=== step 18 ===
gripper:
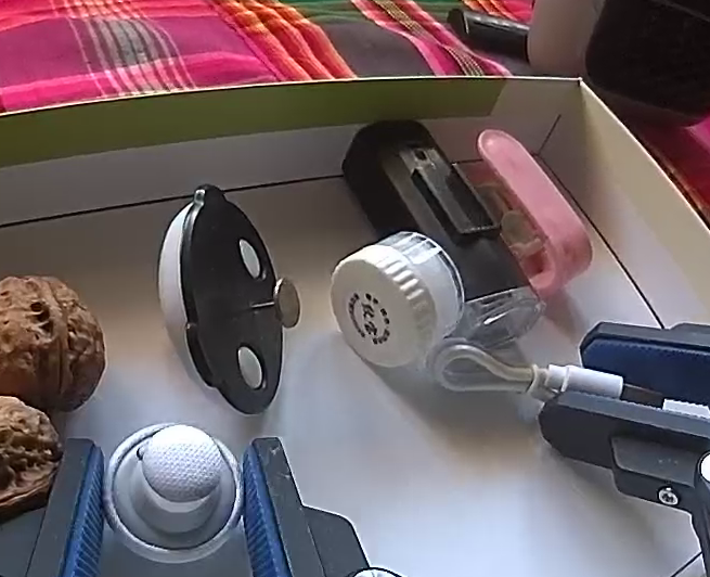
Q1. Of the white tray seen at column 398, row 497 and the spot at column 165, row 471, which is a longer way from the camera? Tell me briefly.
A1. Farther: the white tray seen at column 398, row 497

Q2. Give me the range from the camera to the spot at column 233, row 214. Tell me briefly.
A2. Estimated at 0.136 m.

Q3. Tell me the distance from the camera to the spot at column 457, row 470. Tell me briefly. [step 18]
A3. Maybe 0.147 m.

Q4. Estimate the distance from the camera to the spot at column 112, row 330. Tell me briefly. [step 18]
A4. Estimated at 0.139 m.

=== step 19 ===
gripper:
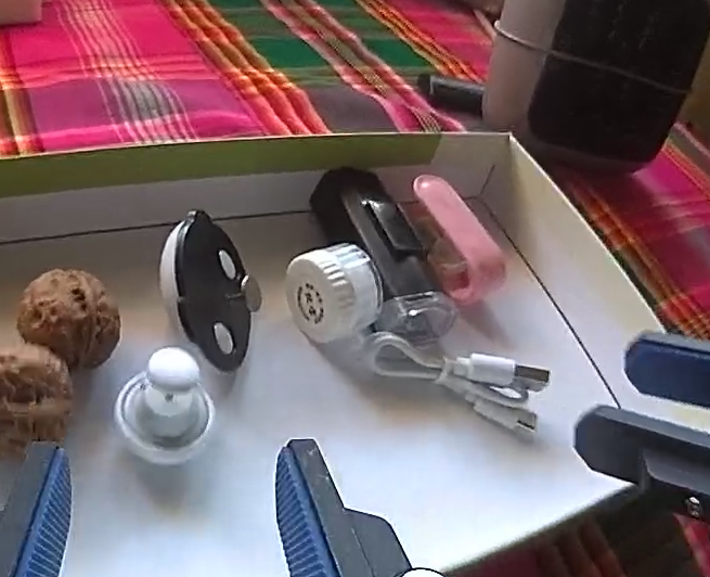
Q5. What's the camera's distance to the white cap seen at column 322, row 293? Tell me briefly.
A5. Depth: 0.194 m.

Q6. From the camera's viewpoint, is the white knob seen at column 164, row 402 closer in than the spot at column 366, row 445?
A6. yes

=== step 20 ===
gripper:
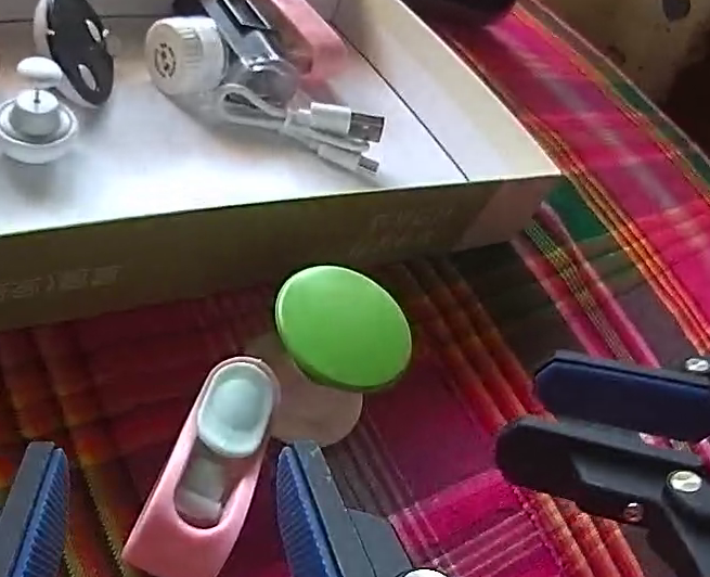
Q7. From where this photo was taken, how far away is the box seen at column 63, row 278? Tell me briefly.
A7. Close to 0.134 m.

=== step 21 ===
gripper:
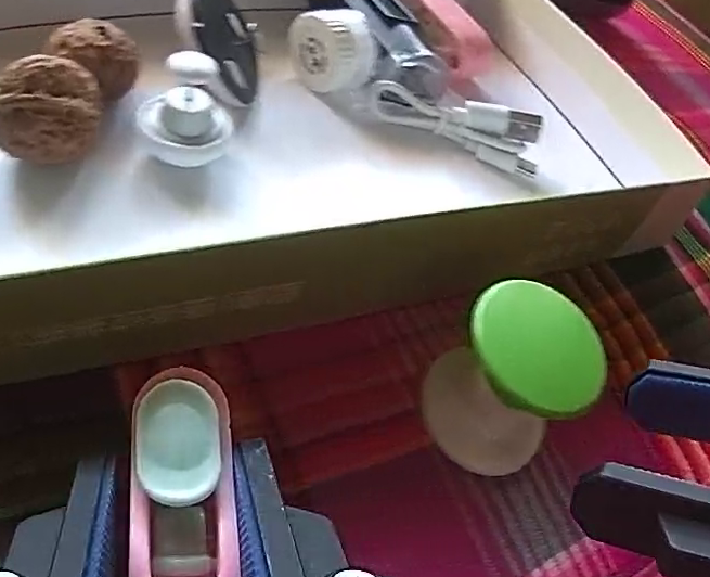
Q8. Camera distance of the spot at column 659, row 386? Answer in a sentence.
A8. The spot at column 659, row 386 sits about 0.153 m away.

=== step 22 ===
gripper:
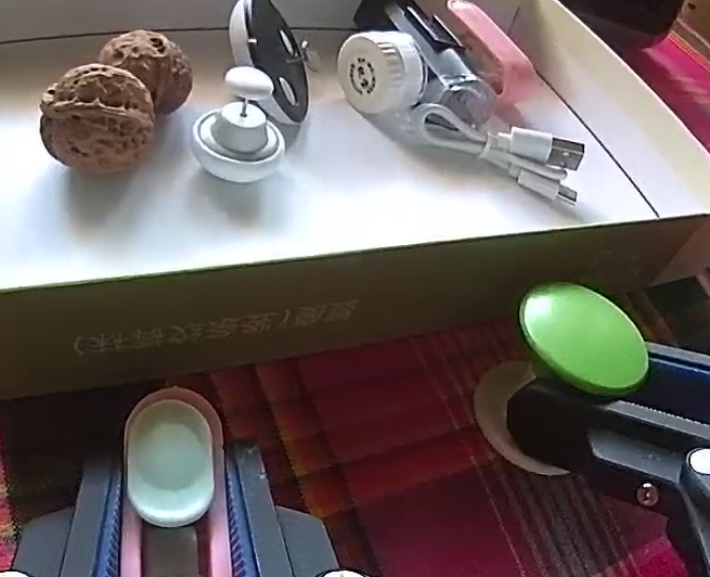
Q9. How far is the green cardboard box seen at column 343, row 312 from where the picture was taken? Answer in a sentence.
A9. That's 0.140 m.

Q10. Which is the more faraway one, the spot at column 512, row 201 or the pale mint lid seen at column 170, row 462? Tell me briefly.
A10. Probably the spot at column 512, row 201.

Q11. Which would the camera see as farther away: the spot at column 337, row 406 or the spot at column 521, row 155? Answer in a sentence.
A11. That's the spot at column 521, row 155.

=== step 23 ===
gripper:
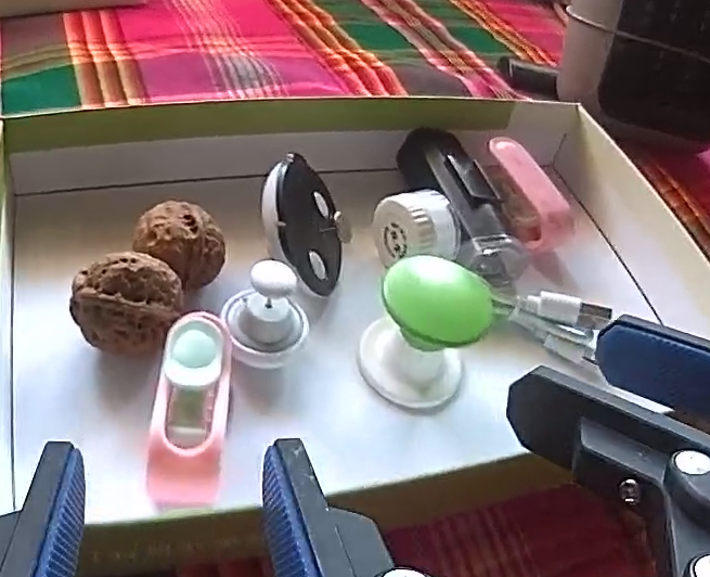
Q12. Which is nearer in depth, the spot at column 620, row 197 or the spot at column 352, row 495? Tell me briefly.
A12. the spot at column 352, row 495

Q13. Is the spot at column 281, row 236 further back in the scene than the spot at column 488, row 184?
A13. no

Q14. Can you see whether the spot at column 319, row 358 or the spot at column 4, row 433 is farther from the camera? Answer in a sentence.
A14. My answer is the spot at column 319, row 358.

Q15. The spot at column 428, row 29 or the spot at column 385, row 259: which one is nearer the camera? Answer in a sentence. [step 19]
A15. I'd say the spot at column 385, row 259.

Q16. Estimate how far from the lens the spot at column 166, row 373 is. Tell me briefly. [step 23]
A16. 0.158 m.

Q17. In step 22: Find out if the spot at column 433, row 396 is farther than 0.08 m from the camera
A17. yes

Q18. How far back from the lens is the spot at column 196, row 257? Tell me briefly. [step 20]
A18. 0.154 m or so.

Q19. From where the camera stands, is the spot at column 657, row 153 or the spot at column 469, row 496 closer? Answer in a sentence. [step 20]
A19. That would be the spot at column 469, row 496.

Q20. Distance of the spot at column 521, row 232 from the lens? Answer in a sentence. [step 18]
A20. Its depth is about 0.180 m.

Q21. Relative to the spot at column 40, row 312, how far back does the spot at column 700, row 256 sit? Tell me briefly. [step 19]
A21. Around 0.180 m deeper.

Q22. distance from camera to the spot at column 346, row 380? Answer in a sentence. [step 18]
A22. Its depth is about 0.152 m.

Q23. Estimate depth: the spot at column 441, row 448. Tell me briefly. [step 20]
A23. 0.176 m, roughly.

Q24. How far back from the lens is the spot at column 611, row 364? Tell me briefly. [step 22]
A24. Roughly 0.135 m from the viewpoint.

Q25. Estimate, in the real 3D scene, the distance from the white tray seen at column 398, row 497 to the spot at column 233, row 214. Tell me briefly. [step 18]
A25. 0.069 m or so.

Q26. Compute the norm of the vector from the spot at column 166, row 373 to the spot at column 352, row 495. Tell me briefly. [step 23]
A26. Approximately 0.056 m.

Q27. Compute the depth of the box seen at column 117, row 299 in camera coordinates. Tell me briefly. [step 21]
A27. Somewhere near 0.115 m.

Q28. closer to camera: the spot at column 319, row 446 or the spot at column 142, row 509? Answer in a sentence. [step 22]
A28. Pretty sure it's the spot at column 142, row 509.

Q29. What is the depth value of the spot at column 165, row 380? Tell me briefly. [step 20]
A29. 0.153 m or so.

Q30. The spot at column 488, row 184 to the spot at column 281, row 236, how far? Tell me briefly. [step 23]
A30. roughly 0.090 m

